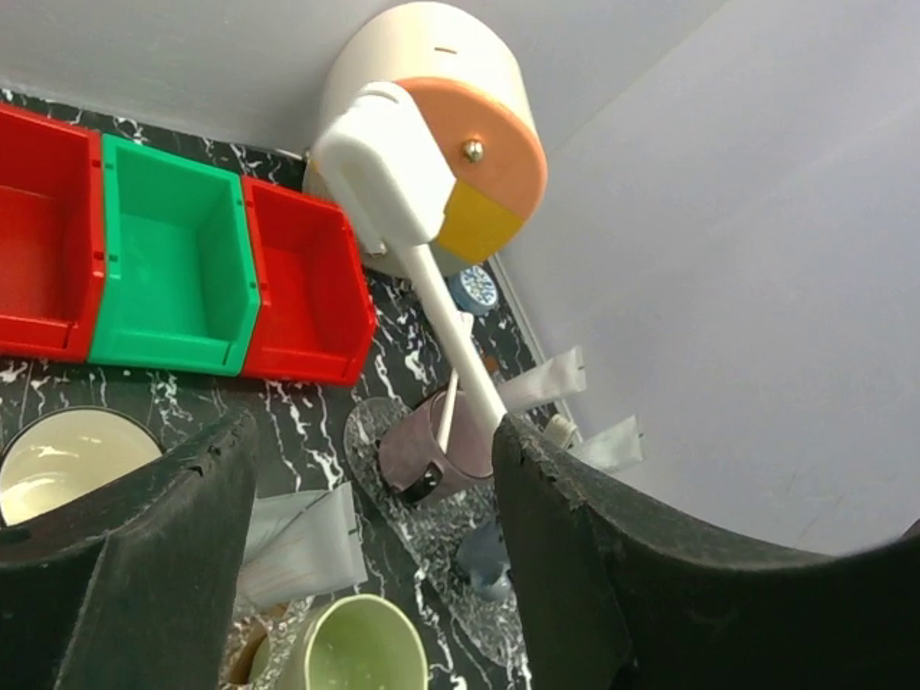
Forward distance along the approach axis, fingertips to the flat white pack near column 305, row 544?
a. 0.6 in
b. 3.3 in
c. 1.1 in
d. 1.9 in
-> d.
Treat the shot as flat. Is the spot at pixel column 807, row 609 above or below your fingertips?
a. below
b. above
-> a.
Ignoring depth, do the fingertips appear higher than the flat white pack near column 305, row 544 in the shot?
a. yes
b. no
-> a.
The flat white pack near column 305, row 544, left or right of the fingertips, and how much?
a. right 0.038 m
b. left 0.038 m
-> b.
